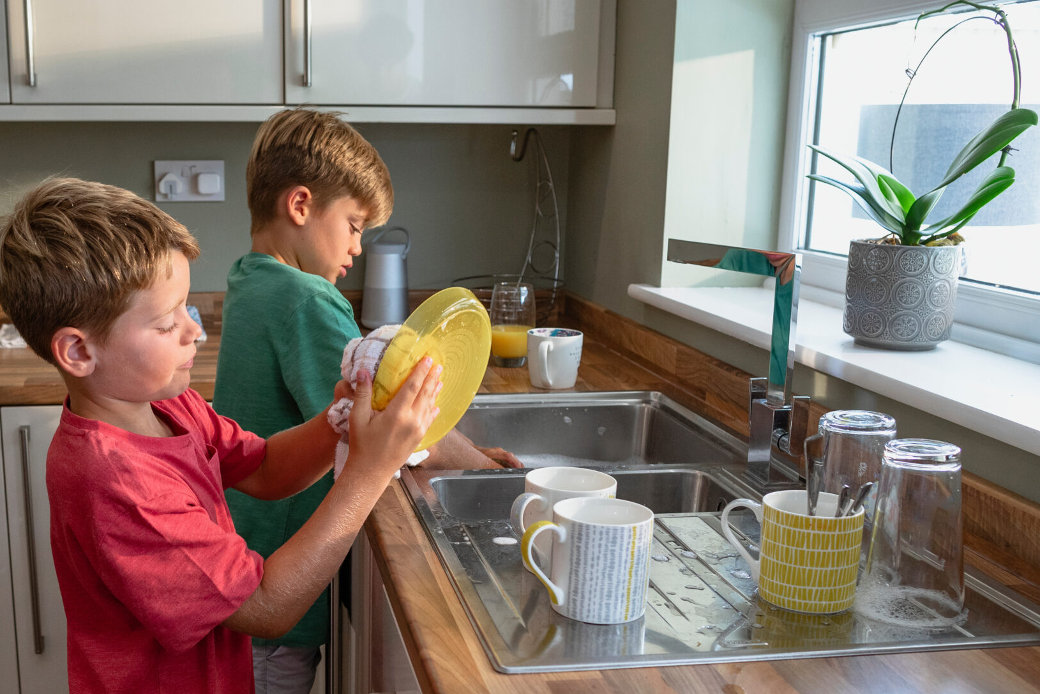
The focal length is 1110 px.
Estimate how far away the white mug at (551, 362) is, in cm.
175.2
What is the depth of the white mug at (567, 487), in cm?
114.8
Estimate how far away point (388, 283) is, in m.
2.289
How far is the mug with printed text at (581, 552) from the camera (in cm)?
92.5
